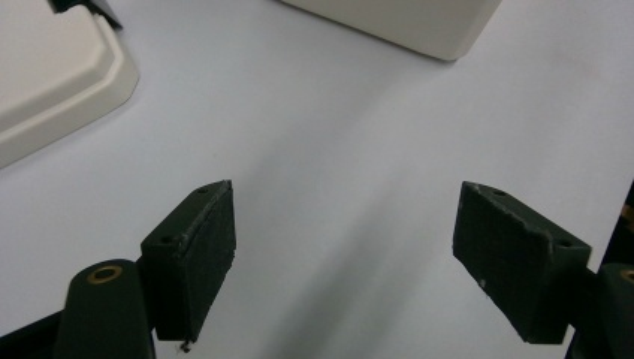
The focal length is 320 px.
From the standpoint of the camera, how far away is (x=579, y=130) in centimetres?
19.6

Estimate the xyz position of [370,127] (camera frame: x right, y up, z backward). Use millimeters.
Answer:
(33, 31, -195)

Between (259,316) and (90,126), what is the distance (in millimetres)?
152

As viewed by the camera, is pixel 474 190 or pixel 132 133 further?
pixel 132 133

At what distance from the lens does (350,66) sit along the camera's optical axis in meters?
0.212

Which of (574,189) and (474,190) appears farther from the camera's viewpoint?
(574,189)

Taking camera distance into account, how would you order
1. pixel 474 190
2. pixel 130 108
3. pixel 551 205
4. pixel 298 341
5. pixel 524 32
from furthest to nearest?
pixel 524 32 > pixel 130 108 > pixel 551 205 > pixel 298 341 > pixel 474 190

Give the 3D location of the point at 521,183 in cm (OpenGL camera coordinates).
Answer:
(11.7, -0.2, -18.3)

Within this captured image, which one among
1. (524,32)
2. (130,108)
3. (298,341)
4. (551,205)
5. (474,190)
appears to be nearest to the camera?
(474,190)

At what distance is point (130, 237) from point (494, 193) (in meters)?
0.169

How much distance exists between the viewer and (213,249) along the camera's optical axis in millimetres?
82

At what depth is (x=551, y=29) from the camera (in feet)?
0.748

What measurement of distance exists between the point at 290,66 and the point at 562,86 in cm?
17.8

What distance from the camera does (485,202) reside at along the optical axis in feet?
0.282

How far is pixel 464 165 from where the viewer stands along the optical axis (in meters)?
0.187

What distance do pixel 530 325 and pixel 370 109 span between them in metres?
0.150

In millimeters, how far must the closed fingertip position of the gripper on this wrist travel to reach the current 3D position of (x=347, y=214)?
63

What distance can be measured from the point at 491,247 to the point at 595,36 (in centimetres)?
23.8

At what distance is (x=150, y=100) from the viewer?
20.1 centimetres

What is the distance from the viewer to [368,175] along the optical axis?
183 millimetres

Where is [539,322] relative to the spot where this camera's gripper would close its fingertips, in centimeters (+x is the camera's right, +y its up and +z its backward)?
(3.8, -2.4, 4.3)

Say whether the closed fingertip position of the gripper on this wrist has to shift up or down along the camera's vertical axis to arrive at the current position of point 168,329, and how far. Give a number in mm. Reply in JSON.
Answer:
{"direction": "down", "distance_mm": 26}

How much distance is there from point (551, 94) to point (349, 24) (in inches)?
5.46

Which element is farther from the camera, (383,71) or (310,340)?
(383,71)

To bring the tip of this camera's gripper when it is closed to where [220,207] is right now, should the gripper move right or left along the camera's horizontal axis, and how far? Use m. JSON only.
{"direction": "left", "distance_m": 0.037}

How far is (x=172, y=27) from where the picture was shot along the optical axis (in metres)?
0.225

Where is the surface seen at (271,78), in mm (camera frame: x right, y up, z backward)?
(-28, 64, -208)
